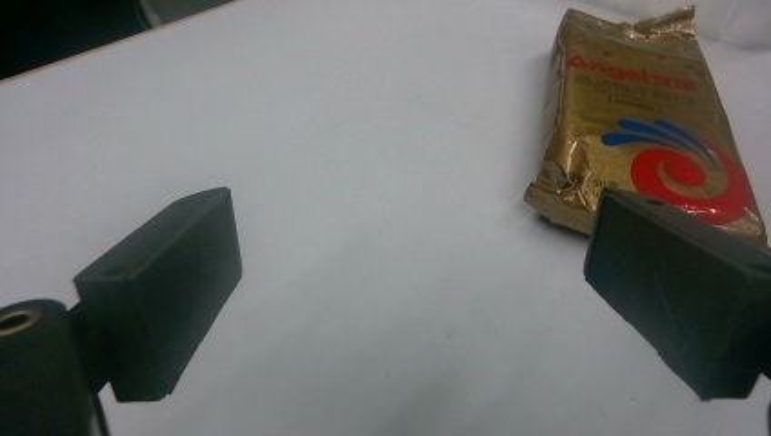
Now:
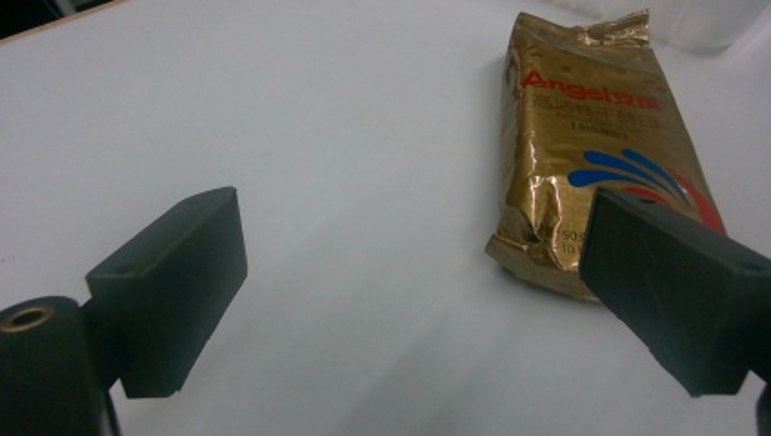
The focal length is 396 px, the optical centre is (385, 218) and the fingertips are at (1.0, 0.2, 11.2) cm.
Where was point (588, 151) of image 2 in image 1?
[621, 120]
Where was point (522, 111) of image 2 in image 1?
[564, 87]
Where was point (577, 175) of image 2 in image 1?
[610, 136]
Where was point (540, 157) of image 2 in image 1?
[577, 121]
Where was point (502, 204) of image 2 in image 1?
[541, 160]
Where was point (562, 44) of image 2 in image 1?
[607, 36]
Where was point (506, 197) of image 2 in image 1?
[544, 154]
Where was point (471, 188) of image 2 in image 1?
[514, 154]
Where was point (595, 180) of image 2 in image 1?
[626, 142]
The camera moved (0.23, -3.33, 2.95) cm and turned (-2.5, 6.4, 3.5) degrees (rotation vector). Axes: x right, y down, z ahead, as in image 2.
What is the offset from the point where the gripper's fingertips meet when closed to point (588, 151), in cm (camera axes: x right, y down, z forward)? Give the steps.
Match in image 1: (621, 120)
Lens distortion: small
With the camera's turn undone = (621, 120) rotated by (2.5, -6.4, -3.5) degrees = (561, 95)
Disparity in y = 95 - 151 = -56 px
Pixels from centre = 95 - 218 = -123 px
Depth = (focal length * move down - pixels from centre * move ahead) / disparity = (396 * (-3.33) - (-123) * 2.95) / (-56) = (-1318.68 - (-362.85)) / (-56) = -955.83 / (-56) = 17.1 cm
Right of the camera = (x - centre x) * depth / focal length = (588 - 385) * 17.1 / 396 = 8.8 cm
Down from the camera = (y - centre y) * depth / focal length = (151 - 218) * 17.1 / 396 = -2.9 cm
Offset = (right, down, depth) - fingertips = (8.8, -2.9, 17.1) - (1.0, 0.2, 11.2) = (7.8, -3.1, 5.9) cm
Would the fingertips close on that exact spot? no
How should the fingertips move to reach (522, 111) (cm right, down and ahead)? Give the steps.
Match in image 1: (564, 87)
Lens distortion: small
With the camera's turn undone = (564, 87) rotated by (2.5, -6.4, -3.5) degrees = (507, 64)
Disparity in y = 64 - 111 = -47 px
Pixels from centre = 64 - 218 = -154 px
Depth = (focal length * move down - pixels from centre * move ahead) / disparity = (396 * (-3.33) - (-154) * 2.95) / (-47) = (-1318.68 - (-454.3)) / (-47) = -864.38 / (-47) = 18.4 cm
Right of the camera = (x - centre x) * depth / focal length = (522 - 385) * 18.4 / 396 = 6.4 cm
Down from the camera = (y - centre y) * depth / focal length = (111 - 218) * 18.4 / 396 = -5.0 cm
Offset = (right, down, depth) - fingertips = (6.4, -5.0, 18.4) - (1.0, 0.2, 11.2) = (5.4, -5.2, 7.2) cm
Would the fingertips close on that exact spot? no
